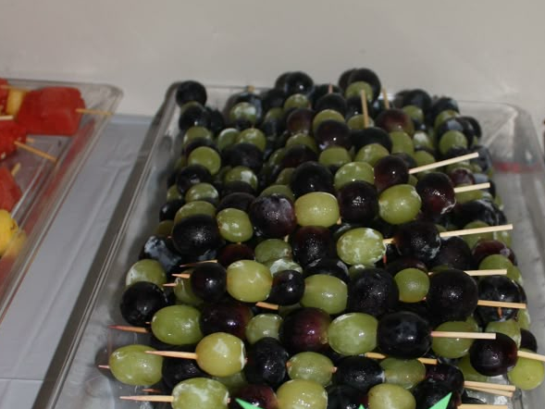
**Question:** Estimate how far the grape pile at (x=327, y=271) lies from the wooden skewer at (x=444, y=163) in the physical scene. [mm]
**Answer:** 115

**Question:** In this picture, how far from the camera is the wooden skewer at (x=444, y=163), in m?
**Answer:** 0.591

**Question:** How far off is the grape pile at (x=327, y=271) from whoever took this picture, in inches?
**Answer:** 20.7

